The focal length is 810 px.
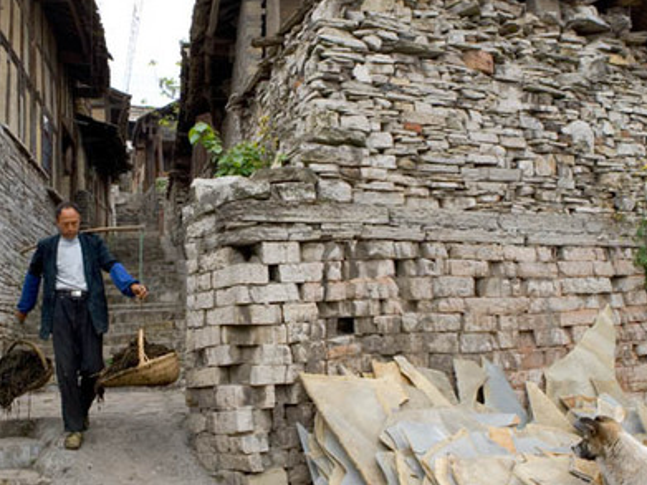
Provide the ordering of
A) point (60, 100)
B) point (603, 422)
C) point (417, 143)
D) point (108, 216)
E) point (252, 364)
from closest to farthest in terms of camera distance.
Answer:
point (603, 422) < point (252, 364) < point (417, 143) < point (60, 100) < point (108, 216)

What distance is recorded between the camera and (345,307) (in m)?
6.10

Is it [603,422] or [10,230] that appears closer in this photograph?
[603,422]

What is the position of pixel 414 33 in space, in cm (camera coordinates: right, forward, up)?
(77, 703, 180)

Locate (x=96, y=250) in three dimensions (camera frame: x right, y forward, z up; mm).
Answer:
(-1777, 6245, -68)

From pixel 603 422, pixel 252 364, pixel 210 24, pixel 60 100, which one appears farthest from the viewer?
pixel 60 100

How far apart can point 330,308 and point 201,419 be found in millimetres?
1257

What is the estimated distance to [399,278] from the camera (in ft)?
21.1

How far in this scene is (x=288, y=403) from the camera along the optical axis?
18.9 ft

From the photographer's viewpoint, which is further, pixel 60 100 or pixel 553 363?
pixel 60 100

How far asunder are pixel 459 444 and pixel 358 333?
1166 mm

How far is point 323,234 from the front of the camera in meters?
6.07

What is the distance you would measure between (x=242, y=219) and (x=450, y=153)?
82.7 inches

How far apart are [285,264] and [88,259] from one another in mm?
1562

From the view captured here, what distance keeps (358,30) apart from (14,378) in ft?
12.9

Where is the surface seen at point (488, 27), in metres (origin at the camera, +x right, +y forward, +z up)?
(1.49, 7.53, 1.97)

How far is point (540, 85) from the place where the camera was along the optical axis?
25.0ft

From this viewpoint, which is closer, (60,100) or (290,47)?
(290,47)

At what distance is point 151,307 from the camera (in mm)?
12717

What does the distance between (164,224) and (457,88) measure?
51.5ft

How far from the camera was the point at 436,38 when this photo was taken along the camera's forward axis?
717 centimetres

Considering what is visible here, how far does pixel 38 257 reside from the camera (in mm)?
6125

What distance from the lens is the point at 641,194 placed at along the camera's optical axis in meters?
8.07
